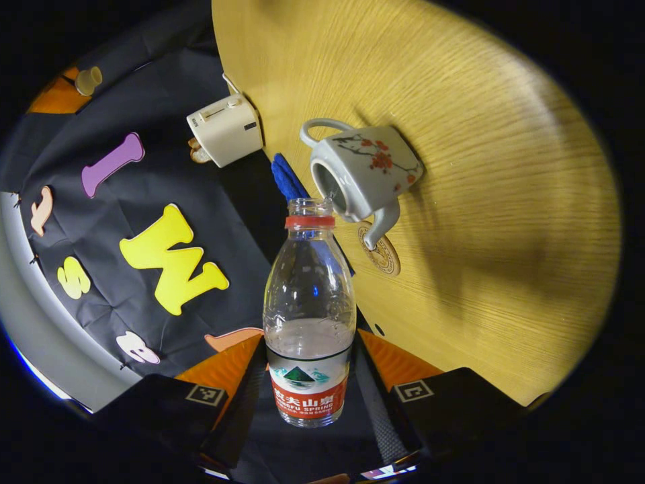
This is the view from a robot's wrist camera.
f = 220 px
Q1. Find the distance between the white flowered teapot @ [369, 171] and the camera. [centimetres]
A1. 11

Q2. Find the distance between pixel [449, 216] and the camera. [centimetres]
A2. 13

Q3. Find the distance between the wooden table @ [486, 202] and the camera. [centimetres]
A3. 10

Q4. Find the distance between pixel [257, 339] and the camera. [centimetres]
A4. 12

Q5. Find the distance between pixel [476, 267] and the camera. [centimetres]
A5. 13

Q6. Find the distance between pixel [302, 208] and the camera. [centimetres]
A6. 11

